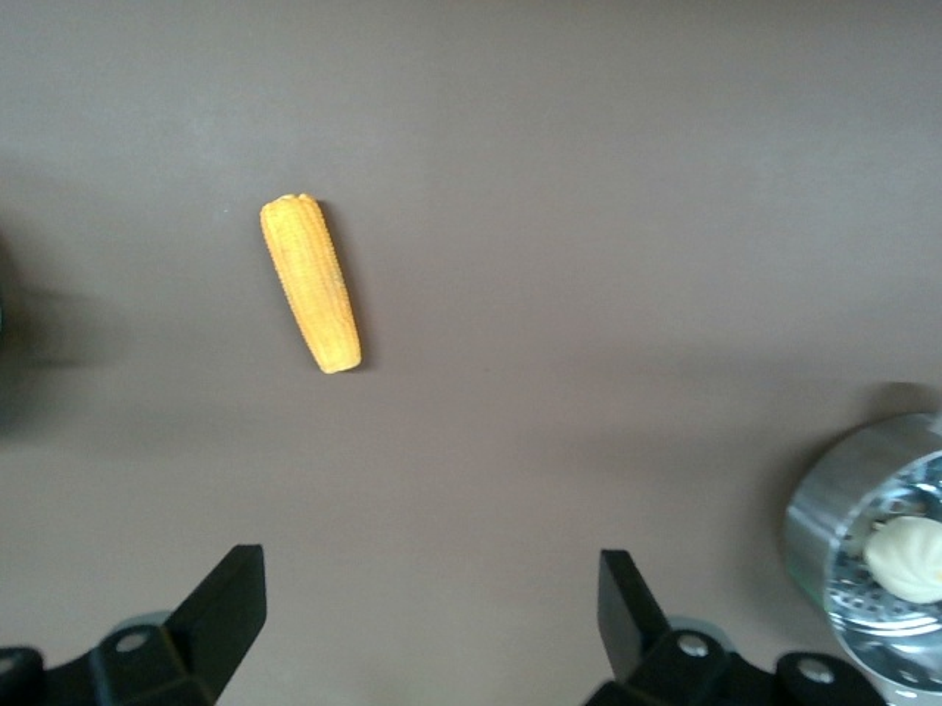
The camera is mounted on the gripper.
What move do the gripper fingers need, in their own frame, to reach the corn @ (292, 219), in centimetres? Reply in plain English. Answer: Getting the fingertips onto the corn @ (292, 219) requires moving 13.6 centimeters left, 13.5 centimeters up and 32.0 centimeters forward.
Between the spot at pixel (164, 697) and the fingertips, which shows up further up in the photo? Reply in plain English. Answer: The fingertips are further up in the photo.
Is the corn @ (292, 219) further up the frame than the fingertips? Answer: Yes.
